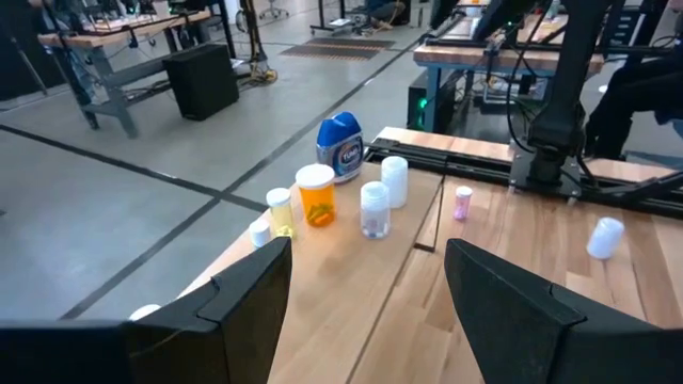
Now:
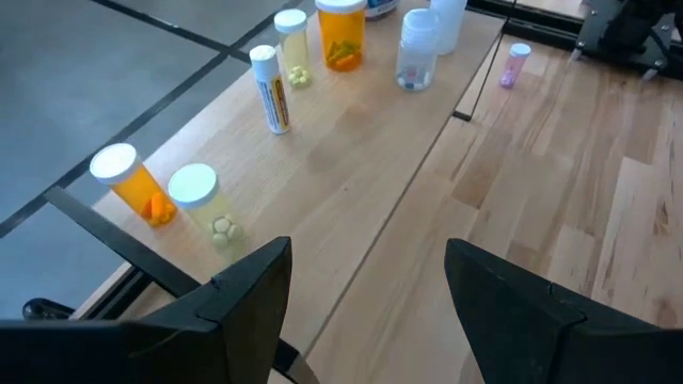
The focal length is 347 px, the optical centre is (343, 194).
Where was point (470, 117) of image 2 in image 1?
[433, 249]
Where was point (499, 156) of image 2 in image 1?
hidden
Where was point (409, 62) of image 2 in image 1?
[370, 217]
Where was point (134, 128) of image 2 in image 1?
[127, 273]
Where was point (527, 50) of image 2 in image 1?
[469, 191]
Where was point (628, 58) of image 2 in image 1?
[551, 190]
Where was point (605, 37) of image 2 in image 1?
[530, 176]
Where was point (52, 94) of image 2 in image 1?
[48, 246]
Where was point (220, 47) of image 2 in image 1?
[213, 192]
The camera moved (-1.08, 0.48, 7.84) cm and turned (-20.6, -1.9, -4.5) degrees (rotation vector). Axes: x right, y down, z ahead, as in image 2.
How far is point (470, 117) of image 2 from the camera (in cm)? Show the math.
Same point in image 1: (433, 249)
Lens distortion: small
Corrected for the turn = (433, 249) rotated by (20.6, 1.9, 4.5) degrees = (446, 130)
Shift in x = 446 − 470 = -24 px
Pixels from centre = 446 − 343 = 103 px
Depth = (focal length × move right − pixels from centre × move ahead) / shift = (347 × (-1.08) − 103 × 7.84) / (-24) = (-374.76 − 807.52) / (-24) = -1182.28 / (-24) = 49.3 cm
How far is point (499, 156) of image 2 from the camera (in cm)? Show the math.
Same point in image 1: hidden, so can't triangulate
Depth ≈ 46.1 cm
